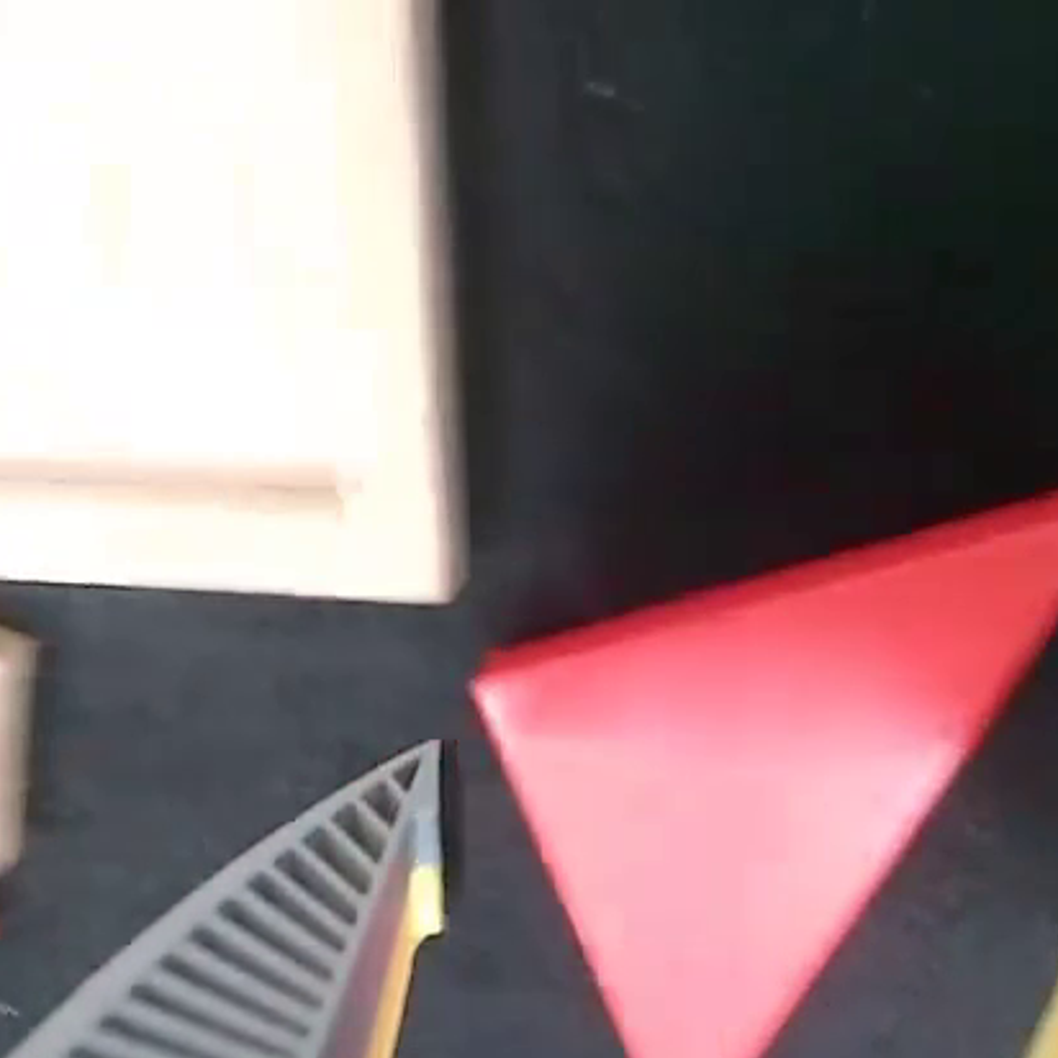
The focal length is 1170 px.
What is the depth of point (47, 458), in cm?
14.1
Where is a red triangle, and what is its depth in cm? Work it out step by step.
Location: (799, 679)
Edge pixels: (610, 620), (916, 831)
Apparent span = sqrt((916 - 610)^2 + (831 - 620)^2) = 372 px
True span ≈ 4.1 cm
Depth = focal length * true span / apparent span = 1170 * 4.1 / 372 = 12.9 cm
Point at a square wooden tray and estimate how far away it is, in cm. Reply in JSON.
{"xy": [394, 386], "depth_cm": 12.1}
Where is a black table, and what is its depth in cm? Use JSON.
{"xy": [876, 258], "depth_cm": 11.2}
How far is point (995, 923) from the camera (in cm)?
13.7
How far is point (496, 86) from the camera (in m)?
0.114
